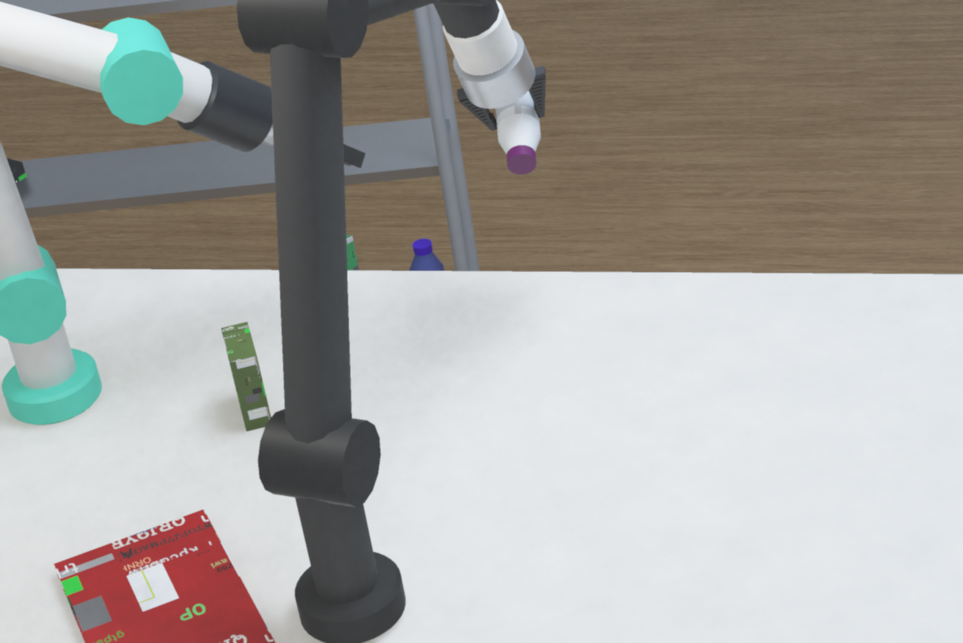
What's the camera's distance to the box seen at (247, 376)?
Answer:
2.02 metres.
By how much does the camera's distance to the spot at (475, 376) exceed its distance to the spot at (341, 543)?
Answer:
0.37 metres.
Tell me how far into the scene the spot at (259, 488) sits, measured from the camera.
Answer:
1.97 metres.
